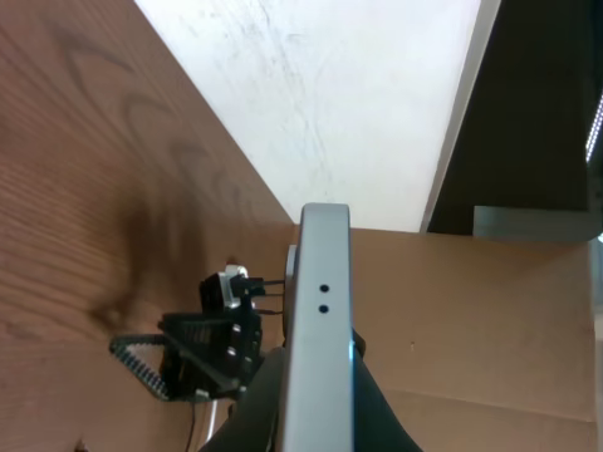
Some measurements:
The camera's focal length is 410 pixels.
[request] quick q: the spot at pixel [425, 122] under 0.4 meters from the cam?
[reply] No.
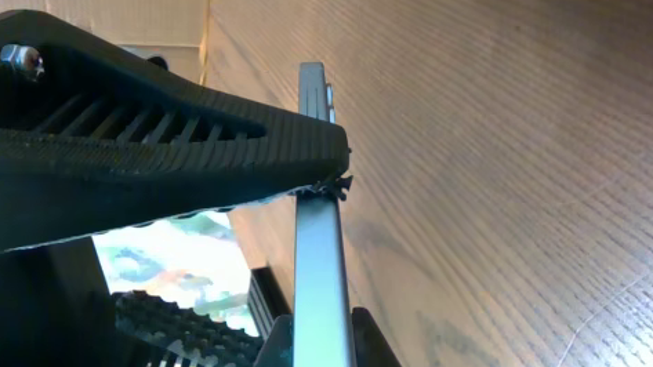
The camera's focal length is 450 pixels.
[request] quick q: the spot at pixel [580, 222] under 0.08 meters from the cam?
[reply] No.
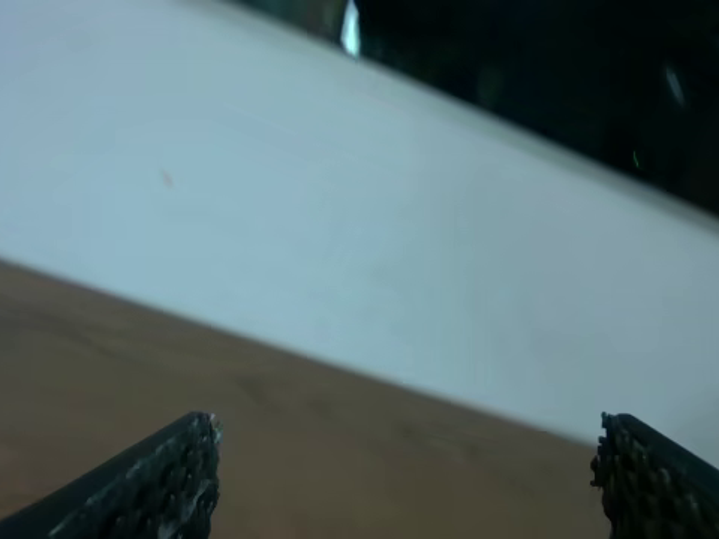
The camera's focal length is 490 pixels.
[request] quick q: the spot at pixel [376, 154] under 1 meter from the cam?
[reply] Yes.
